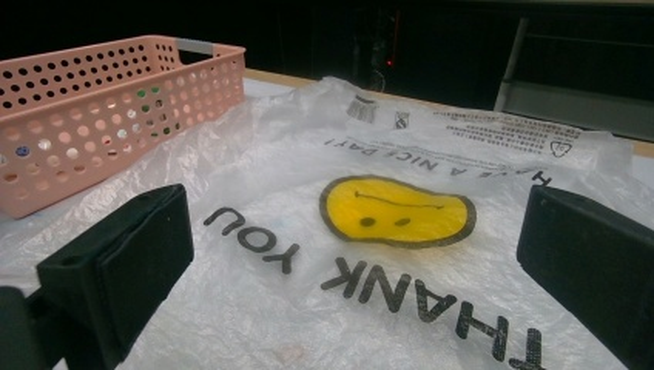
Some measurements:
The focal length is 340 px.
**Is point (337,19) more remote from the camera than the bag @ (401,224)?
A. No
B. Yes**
B. Yes

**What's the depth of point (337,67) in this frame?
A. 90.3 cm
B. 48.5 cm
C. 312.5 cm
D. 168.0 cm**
D. 168.0 cm

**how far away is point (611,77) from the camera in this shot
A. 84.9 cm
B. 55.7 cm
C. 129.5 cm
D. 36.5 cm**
C. 129.5 cm

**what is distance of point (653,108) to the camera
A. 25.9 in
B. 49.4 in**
B. 49.4 in

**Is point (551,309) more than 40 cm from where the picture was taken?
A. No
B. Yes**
A. No

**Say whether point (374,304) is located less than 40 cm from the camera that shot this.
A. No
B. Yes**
B. Yes

